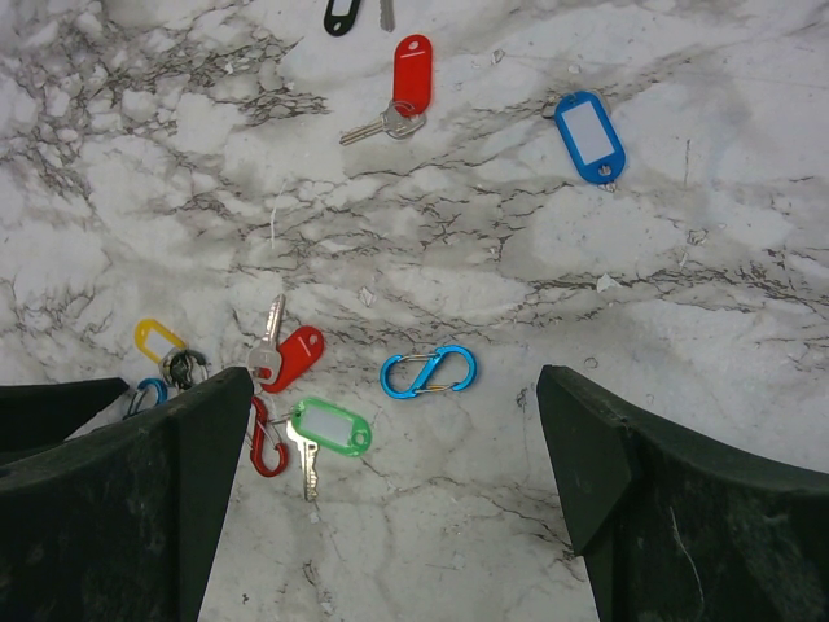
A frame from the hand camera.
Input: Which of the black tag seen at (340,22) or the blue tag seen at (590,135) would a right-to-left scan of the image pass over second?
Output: The black tag.
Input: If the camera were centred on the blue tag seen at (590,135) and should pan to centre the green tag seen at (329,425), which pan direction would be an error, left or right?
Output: Right.
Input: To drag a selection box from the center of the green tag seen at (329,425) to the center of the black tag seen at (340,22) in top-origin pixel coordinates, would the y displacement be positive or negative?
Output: Negative.
